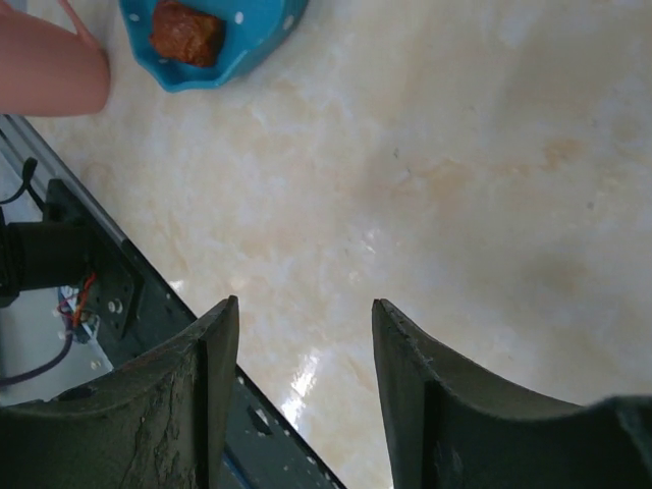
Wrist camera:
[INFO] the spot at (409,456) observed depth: 9.4 cm
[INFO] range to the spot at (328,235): 24.7 cm
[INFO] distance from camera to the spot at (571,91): 17.0 cm
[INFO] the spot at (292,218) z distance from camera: 26.3 cm
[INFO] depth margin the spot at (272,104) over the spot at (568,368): 9.0 cm
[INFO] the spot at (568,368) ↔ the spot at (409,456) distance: 11.5 cm
